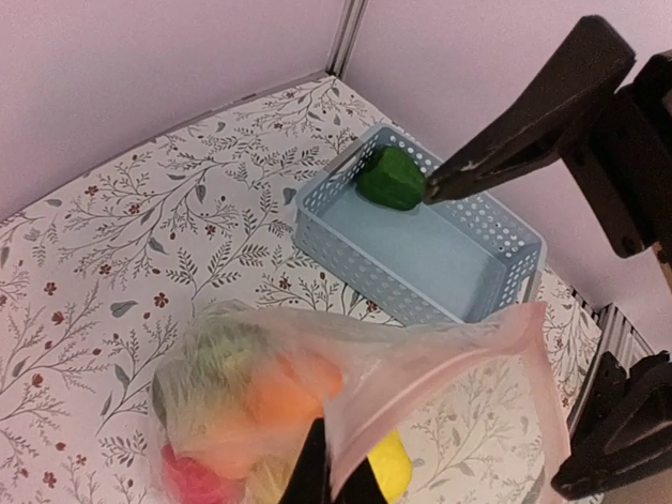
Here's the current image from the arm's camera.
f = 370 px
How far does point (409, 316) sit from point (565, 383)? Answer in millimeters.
284

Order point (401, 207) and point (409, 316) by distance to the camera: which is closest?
point (409, 316)

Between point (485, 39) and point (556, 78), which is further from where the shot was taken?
point (485, 39)

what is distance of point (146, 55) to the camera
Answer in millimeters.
381

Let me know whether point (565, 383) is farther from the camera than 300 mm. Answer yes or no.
yes

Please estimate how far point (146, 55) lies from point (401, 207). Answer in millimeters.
405

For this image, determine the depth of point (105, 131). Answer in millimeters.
417

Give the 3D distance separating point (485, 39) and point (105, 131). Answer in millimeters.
587

